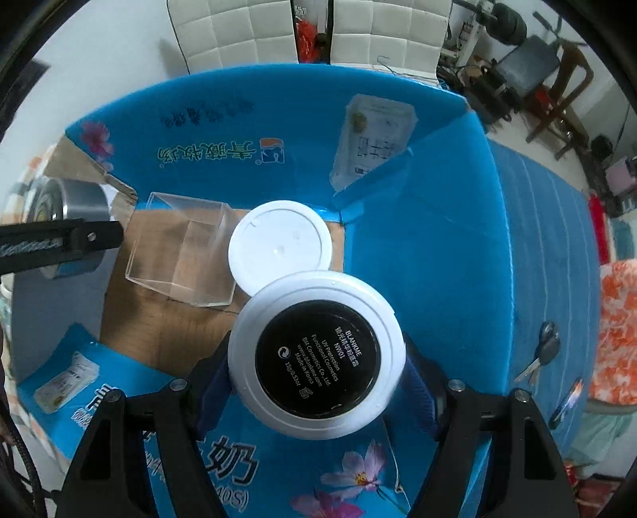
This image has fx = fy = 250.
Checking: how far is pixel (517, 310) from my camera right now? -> 0.175 m.
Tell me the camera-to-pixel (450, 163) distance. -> 0.101 m.
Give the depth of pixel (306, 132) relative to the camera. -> 0.126 m.
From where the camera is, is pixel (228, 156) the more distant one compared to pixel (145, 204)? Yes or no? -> No.
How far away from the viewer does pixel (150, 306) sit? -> 0.175 m.
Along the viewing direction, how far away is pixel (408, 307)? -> 0.120 m.
